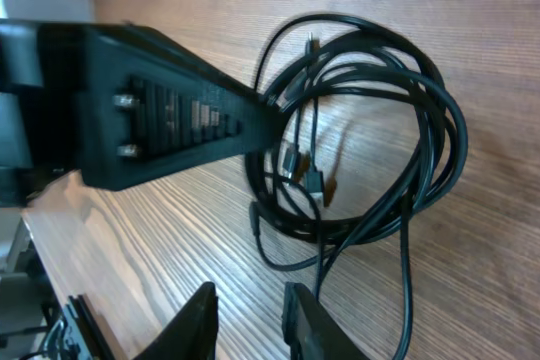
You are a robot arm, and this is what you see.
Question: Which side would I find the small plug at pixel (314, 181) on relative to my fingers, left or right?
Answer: Right, judging by the image.

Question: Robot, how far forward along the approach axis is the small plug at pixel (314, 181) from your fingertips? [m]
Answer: Estimated 0.15 m.

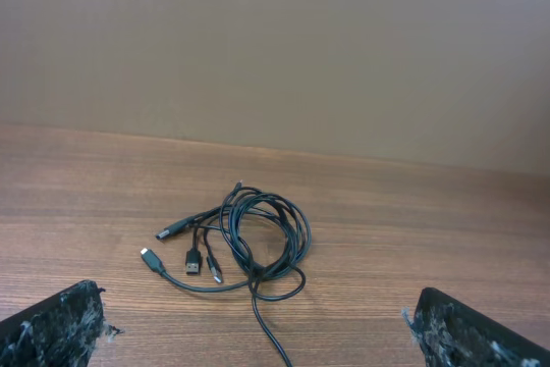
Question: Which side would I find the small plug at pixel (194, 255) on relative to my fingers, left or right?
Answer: Left, judging by the image.

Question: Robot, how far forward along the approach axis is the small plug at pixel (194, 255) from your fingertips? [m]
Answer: Estimated 0.20 m.

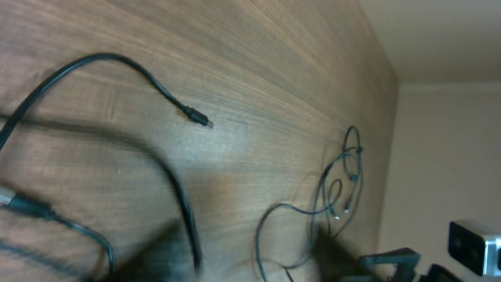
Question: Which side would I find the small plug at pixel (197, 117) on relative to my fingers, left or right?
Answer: Left, judging by the image.

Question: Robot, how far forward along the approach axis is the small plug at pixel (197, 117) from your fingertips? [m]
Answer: Estimated 0.12 m.

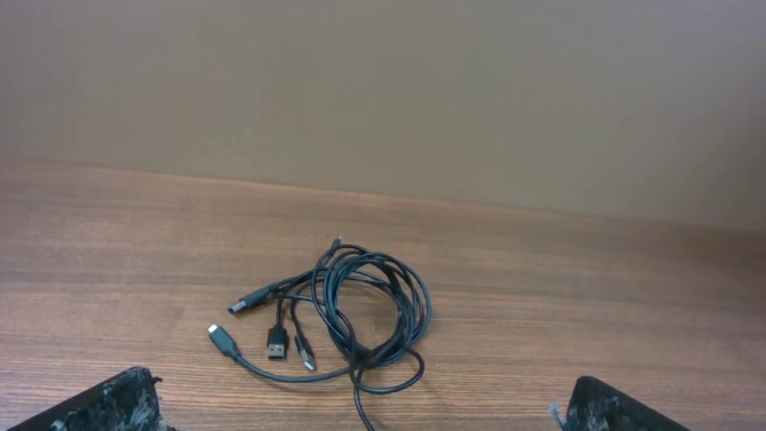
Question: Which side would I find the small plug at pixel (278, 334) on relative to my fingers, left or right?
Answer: Left, judging by the image.

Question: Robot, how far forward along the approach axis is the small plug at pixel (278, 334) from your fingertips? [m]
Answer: Estimated 0.20 m.

